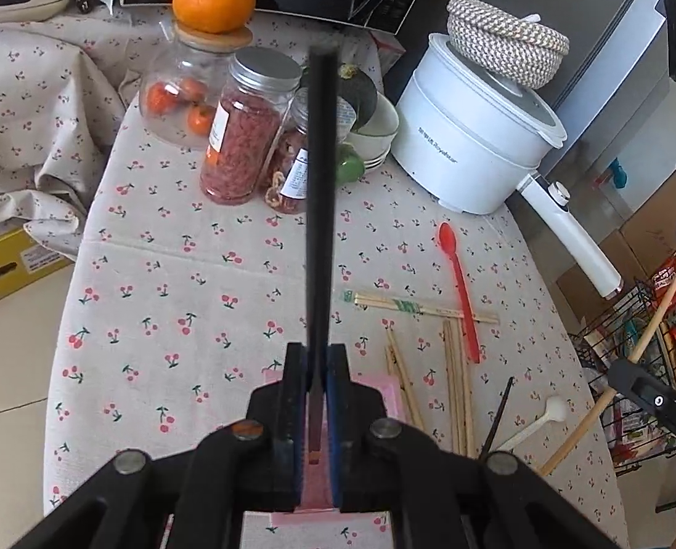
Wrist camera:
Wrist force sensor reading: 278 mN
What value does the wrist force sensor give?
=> 278 mN
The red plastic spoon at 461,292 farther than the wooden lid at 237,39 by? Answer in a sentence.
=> Relative to the wooden lid at 237,39, the red plastic spoon at 461,292 is further back by 10.3 cm.
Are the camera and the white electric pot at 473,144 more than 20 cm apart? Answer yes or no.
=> yes
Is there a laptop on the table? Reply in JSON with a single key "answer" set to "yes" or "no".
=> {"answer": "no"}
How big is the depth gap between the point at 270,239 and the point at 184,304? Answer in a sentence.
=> How much farther the point at 270,239 is than the point at 184,304 from the camera: 7.3 cm.
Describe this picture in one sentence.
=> A black gripper holds a dark stick-like object upright over a table with a cherry-print cloth, where there are jars, a white cooker, spoons and chopsticks.
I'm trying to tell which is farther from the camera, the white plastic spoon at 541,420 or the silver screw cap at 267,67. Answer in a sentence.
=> Of the white plastic spoon at 541,420 and the silver screw cap at 267,67, the one with the larger depth is the white plastic spoon.
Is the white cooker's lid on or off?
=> On, closed
